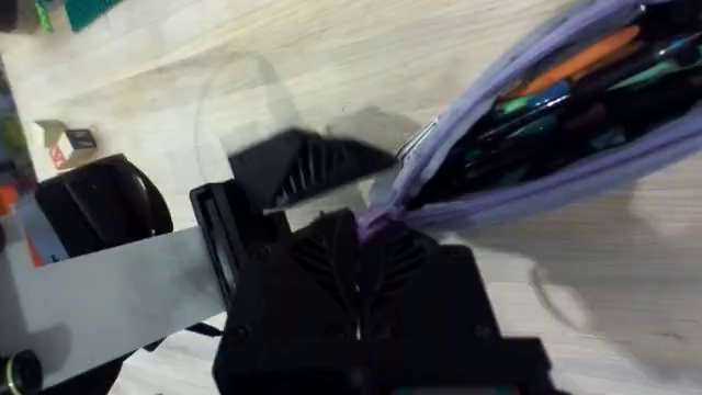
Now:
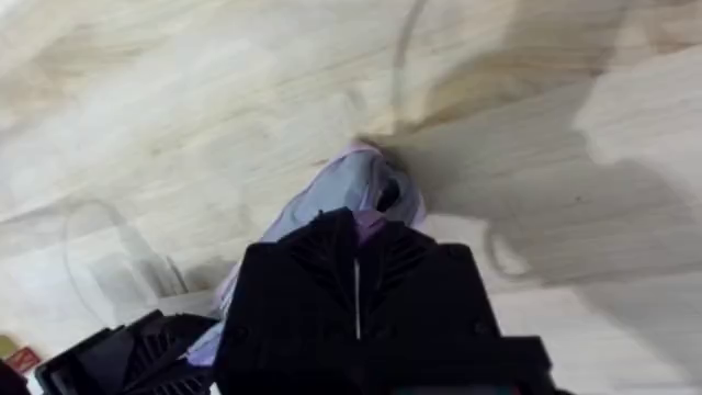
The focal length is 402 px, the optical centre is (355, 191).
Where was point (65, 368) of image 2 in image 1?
[220, 199]
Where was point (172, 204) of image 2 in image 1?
[354, 61]
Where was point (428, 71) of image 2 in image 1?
out of view
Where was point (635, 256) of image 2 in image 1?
out of view
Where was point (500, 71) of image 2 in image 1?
out of view
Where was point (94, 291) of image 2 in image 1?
[221, 162]
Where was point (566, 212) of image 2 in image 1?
out of view
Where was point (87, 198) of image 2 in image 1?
[248, 47]
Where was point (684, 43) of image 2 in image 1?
out of view
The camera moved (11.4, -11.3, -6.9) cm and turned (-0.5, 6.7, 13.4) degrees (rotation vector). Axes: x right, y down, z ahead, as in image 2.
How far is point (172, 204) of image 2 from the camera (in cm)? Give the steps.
In image 1: (354, 61)
Lens distortion: small
Without the rotation = (354, 61) rotated by (0.5, -6.7, -13.4) degrees = (276, 65)
Parallax in y = 65 - 204 = -139 px
Pixels from centre = 65 - 191 = -126 px
Depth = (focal length * move down - pixels from centre * move ahead) / parallax = (402 * (-11.3) - (-126) * (-6.9)) / (-139) = (-4542.6 - 869.4) / (-139) = -5412 / (-139) = 38.9 cm
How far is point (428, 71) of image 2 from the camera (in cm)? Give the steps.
In image 1: out of view, so can't triangulate
Depth ≈ 27.3 cm
